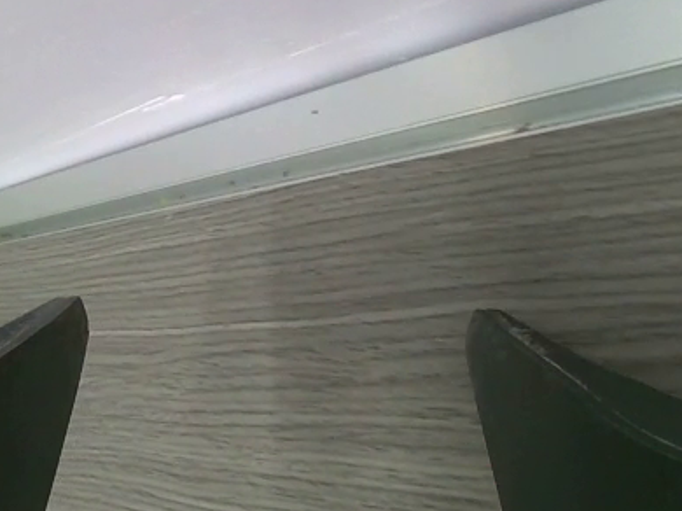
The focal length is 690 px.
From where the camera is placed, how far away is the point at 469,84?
185 mm

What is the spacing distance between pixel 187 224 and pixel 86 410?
8.1 cm

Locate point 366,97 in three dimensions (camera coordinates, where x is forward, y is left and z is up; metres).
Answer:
(0.205, -0.007, 0.047)

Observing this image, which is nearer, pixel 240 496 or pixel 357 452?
pixel 357 452

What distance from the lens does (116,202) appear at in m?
0.27

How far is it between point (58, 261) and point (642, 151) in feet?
0.73

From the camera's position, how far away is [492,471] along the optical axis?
13.7cm

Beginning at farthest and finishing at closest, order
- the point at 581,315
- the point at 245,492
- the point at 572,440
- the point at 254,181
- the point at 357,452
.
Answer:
the point at 254,181
the point at 245,492
the point at 357,452
the point at 581,315
the point at 572,440

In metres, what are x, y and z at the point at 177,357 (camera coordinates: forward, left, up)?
(0.218, 0.053, -0.033)

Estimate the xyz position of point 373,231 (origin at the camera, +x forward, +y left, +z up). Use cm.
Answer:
(17.9, -0.8, 0.6)

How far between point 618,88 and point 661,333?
0.06 m

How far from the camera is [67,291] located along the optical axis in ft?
0.87

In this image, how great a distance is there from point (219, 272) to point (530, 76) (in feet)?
0.35

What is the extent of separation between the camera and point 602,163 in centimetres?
14.6

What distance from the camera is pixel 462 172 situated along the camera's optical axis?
0.546 feet

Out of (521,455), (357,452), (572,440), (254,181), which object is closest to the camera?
(572,440)

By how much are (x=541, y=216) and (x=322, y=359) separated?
0.07 meters

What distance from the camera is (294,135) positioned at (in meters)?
0.22

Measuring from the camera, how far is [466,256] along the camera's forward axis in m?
0.16

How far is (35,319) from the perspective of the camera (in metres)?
0.12

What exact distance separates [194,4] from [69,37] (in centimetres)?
4.2

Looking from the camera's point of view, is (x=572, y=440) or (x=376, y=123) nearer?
(x=572, y=440)
